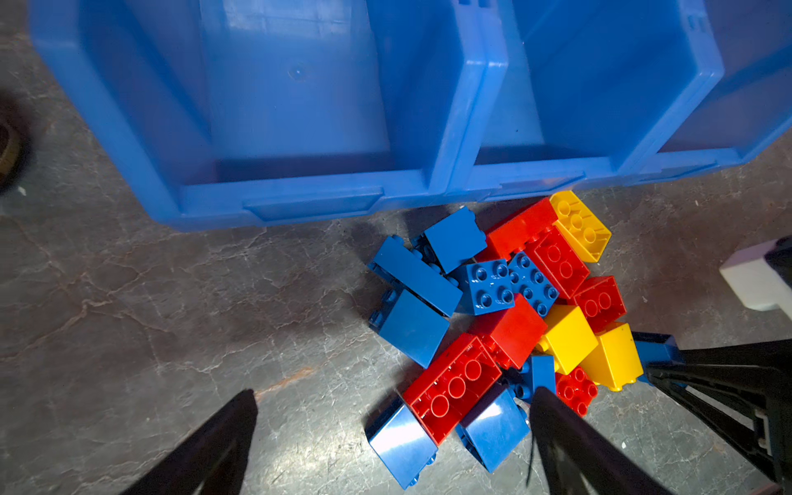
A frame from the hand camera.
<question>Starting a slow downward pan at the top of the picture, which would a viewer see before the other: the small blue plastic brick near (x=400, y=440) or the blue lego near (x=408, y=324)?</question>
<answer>The blue lego</answer>
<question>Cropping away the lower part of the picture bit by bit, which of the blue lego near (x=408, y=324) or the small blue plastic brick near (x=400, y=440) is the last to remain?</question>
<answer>The blue lego</answer>
